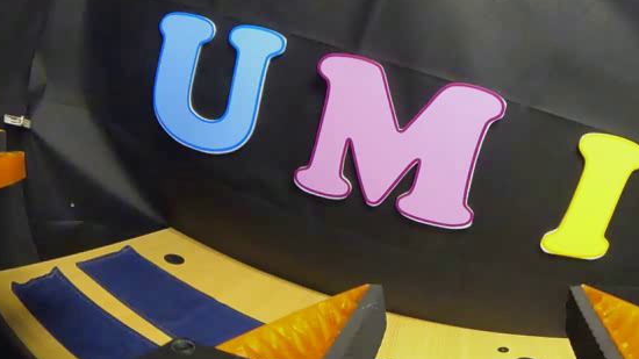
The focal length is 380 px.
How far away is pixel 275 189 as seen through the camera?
28.30 inches

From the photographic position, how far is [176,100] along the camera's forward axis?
0.699m

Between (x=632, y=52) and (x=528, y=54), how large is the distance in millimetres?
195

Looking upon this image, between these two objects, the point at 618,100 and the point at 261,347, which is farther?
the point at 618,100

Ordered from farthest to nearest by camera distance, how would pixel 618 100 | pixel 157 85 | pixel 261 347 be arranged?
1. pixel 157 85
2. pixel 618 100
3. pixel 261 347

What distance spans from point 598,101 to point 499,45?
0.206 metres

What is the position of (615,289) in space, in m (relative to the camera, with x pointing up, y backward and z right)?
(-0.290, -0.551, 0.554)

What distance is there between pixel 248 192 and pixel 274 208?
0.207ft

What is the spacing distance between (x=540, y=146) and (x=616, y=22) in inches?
11.28

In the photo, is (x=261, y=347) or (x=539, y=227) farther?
(x=539, y=227)

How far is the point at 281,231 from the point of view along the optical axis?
737 mm

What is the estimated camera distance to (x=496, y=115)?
53.8cm

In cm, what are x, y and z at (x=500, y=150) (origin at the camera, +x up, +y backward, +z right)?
(5.0, -55.2, 29.2)

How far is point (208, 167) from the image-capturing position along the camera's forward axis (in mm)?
728

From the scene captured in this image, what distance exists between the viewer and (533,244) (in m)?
0.583

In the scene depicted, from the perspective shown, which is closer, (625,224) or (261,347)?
(261,347)

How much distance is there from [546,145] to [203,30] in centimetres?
68.7

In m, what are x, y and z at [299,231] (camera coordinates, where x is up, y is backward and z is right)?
(-0.114, -0.726, -0.044)

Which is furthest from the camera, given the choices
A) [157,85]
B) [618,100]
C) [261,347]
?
[157,85]

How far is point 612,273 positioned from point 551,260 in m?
0.145

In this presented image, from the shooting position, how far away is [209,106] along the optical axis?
0.706 metres

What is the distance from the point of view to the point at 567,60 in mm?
468

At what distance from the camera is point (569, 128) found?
49.7 centimetres
